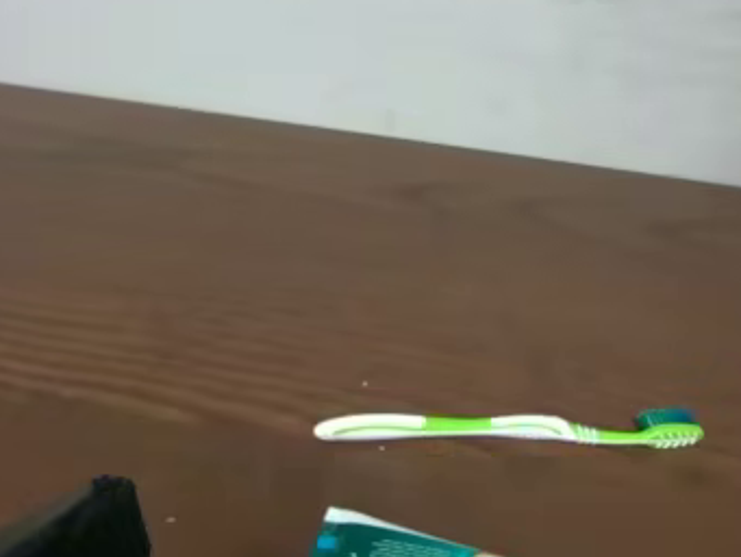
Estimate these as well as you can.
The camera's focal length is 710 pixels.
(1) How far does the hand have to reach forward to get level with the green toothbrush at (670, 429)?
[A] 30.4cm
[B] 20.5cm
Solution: [B]
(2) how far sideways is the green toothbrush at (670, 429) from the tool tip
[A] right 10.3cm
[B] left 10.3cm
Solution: [A]
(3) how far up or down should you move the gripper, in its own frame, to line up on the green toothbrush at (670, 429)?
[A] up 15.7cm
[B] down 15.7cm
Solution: [B]
